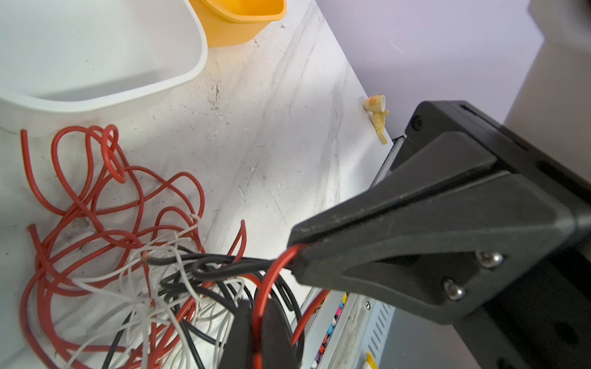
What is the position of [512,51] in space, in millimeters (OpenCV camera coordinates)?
(397, -233, 547)

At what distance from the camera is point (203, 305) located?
0.722 ft

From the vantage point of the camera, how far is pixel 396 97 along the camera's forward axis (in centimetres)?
67.2

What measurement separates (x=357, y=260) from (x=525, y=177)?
0.205 ft

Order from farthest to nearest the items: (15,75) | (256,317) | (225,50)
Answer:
(225,50) → (15,75) → (256,317)

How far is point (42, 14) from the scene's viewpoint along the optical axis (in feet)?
0.581

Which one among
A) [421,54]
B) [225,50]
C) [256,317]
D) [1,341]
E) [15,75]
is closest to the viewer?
[256,317]

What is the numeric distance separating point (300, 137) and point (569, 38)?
31.2 centimetres

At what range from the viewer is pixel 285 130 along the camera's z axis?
36.8 centimetres

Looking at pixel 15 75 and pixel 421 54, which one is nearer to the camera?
pixel 15 75

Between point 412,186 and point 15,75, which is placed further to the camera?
point 15,75

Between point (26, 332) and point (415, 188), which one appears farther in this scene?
point (26, 332)

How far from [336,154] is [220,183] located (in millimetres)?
233

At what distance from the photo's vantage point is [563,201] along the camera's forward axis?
0.322ft

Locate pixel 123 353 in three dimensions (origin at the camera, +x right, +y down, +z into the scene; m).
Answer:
(-0.108, 0.098, 0.165)

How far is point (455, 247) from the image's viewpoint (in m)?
0.098

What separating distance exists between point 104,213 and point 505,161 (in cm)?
22.5

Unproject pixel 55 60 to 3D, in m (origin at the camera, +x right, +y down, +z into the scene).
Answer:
(-0.182, -0.088, 0.177)

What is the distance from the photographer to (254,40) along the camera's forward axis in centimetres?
37.7

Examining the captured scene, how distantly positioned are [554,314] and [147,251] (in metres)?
0.213

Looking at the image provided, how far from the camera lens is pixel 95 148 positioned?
186 mm

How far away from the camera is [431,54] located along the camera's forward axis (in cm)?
60.2

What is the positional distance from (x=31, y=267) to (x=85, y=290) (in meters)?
0.032
